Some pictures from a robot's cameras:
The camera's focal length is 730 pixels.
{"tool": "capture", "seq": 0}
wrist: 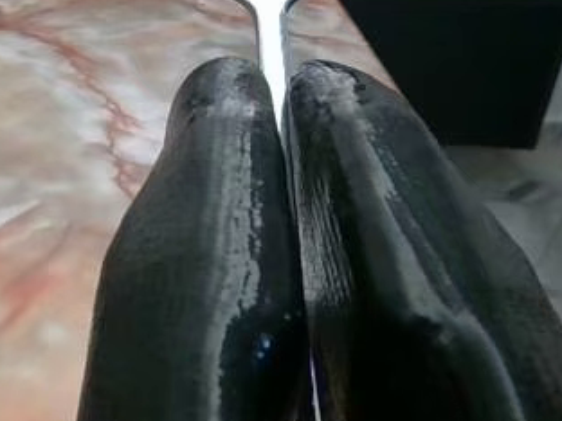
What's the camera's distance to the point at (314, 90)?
Approximately 86mm.
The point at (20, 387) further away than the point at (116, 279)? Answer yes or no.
Yes.
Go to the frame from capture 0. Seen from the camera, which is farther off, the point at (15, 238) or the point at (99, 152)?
The point at (99, 152).
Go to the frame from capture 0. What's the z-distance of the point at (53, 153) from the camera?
Approximately 376mm.
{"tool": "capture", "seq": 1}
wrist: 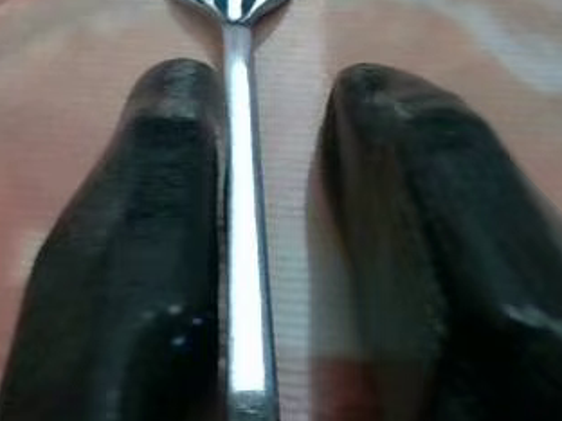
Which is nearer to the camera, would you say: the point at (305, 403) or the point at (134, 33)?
The point at (305, 403).
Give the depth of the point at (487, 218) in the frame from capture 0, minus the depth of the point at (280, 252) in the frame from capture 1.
-26mm.
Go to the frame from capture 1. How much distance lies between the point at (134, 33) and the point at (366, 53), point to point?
Approximately 36mm.
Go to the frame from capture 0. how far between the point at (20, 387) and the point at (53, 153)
Approximately 161mm.
